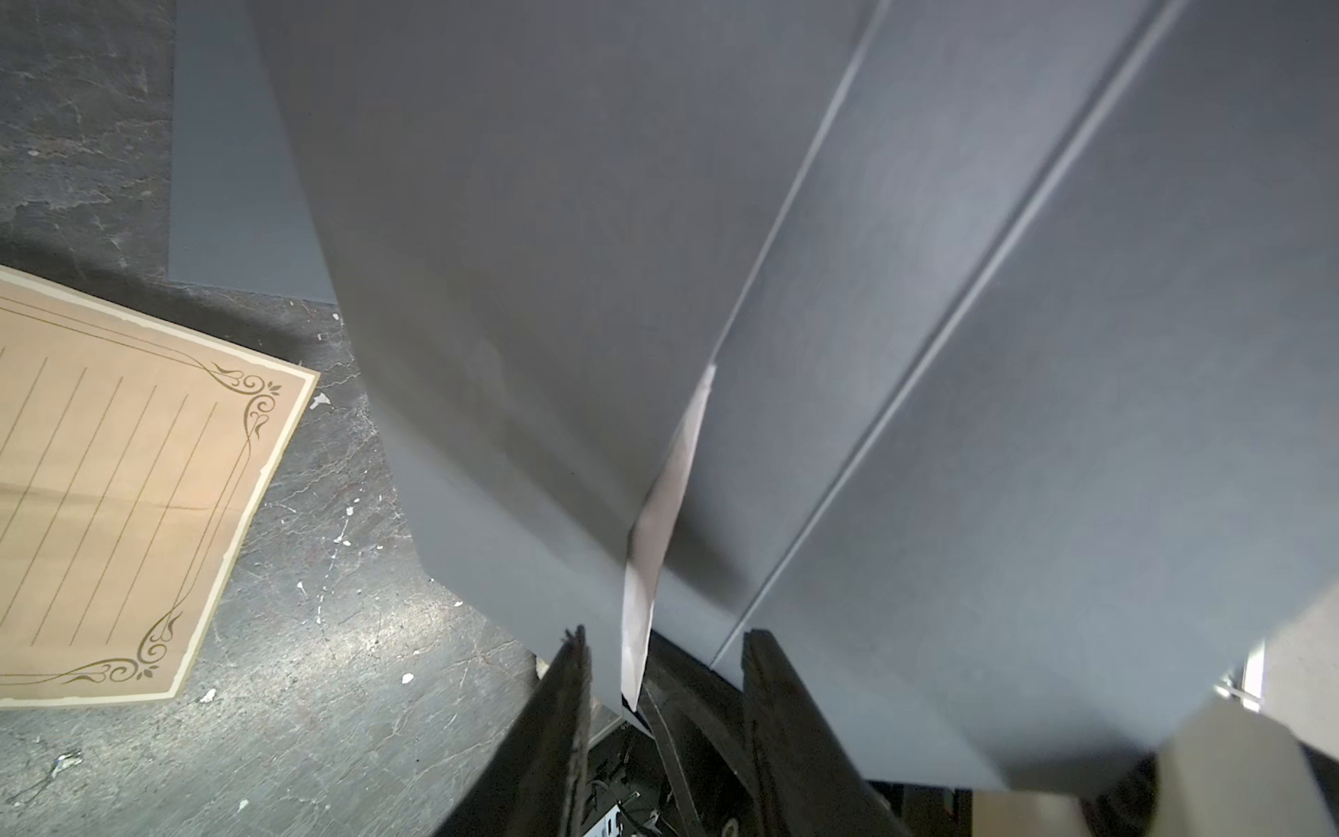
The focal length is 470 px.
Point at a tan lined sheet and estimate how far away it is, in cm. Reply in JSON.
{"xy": [150, 416], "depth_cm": 24.7}
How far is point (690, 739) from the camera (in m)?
0.135
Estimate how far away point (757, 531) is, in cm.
8.1
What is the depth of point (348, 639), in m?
0.323
